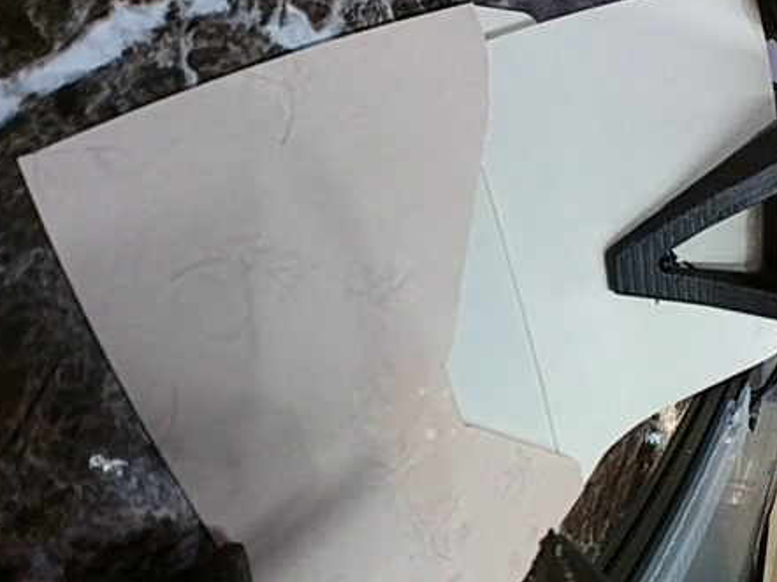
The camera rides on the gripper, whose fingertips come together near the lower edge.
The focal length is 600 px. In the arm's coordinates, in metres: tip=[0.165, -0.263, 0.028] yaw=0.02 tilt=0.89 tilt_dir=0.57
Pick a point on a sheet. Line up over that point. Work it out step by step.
Sheet: pixel (261, 229)
Spot straight below the gripper: (315, 531)
Offset right in the picture ≈ -0.010 m
Offset up in the picture ≈ 0.057 m
Picture right, in the arm's axes = (cos(yaw), sin(yaw)) = (cos(0.02), sin(0.02)) = (1.000, 0.020)
Picture up, in the arm's axes = (-sin(yaw), cos(yaw)) = (-0.020, 1.000)
Move = offset right * picture right + offset up * picture up = -0.010 * (1.000, 0.020) + 0.057 * (-0.020, 1.000) = (-0.011, 0.057) m
Goal = tip + move = (0.165, -0.263) + (-0.011, 0.057) = (0.154, -0.206) m
Distance to move = sqrt((-0.011)^2 + 0.057^2) = 0.058 m
Lined up before the move (within 0.02 m)? 0.058 >= 0.02, so no
